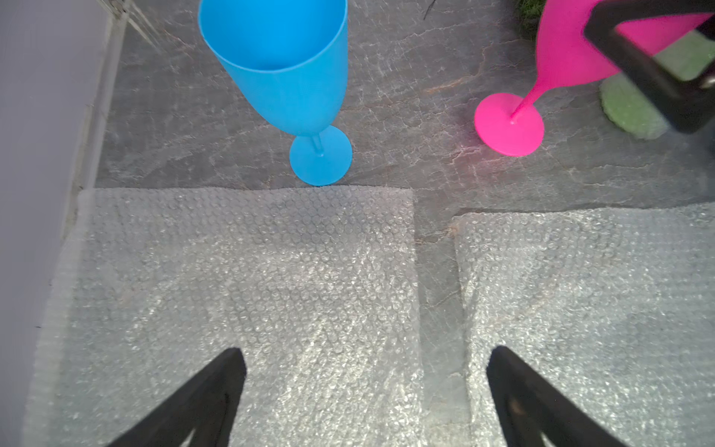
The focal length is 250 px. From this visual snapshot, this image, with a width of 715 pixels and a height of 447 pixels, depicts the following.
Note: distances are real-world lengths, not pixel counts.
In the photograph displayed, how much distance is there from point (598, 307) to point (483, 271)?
0.12 m

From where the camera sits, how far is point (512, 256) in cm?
27.5

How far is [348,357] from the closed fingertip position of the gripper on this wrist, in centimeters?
17.3

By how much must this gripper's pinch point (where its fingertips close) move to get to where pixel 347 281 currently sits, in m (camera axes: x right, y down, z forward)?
(-0.013, 0.010, 0.172)

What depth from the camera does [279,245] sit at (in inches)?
10.85

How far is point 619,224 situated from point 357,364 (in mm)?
324

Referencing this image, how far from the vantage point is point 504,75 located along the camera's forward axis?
1.088 feet

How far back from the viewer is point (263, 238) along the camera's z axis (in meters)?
0.28

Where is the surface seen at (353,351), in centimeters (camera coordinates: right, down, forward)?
(-0.6, 12.2, 25.1)

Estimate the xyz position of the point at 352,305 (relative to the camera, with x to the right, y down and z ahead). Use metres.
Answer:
(-0.008, 0.083, 0.262)

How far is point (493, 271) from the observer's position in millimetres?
271

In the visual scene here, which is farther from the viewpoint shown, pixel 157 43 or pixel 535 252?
pixel 157 43

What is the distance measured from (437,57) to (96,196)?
1.482ft

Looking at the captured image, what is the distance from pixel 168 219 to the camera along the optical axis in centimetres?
28.2

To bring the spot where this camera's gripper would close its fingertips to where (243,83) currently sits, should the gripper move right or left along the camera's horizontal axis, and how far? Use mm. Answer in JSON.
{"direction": "left", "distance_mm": 69}

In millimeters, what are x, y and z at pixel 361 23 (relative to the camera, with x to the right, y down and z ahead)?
(3, -262, 354)

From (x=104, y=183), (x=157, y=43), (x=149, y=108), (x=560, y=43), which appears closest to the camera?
(x=560, y=43)

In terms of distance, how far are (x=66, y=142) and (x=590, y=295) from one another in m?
0.64

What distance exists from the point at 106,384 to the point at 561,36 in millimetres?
470

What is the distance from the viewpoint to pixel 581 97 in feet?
1.06

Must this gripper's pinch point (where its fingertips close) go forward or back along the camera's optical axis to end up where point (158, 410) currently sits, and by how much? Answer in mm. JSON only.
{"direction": "back", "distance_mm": 30}

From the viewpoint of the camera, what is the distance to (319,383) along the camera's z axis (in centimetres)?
24.4

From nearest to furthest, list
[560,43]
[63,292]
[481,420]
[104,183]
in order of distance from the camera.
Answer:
[560,43] < [481,420] < [63,292] < [104,183]

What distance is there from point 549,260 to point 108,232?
0.49 meters

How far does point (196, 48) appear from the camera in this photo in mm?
343

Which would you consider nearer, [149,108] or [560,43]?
[560,43]
